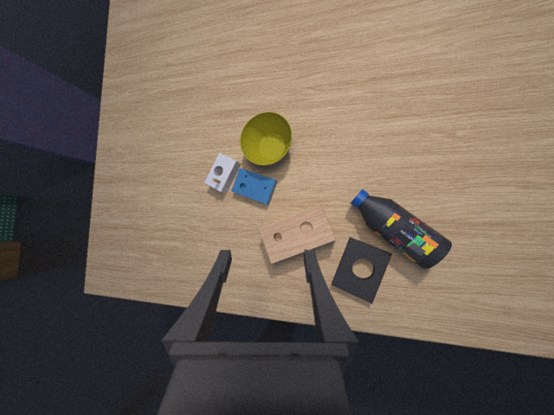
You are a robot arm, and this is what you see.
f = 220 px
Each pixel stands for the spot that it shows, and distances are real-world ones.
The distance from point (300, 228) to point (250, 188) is 12.4 centimetres.
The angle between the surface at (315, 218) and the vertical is 89 degrees.
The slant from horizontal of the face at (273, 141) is 0 degrees.
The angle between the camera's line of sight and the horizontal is 75 degrees.
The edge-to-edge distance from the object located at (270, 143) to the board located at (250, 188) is 2.1 centimetres.
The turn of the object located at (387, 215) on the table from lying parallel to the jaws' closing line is 40 degrees.
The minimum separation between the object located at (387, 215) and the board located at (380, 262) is 1.1 centimetres.
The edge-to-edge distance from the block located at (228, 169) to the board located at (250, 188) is 0.9 centimetres.
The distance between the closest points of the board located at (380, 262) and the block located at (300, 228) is 2.0 centimetres.
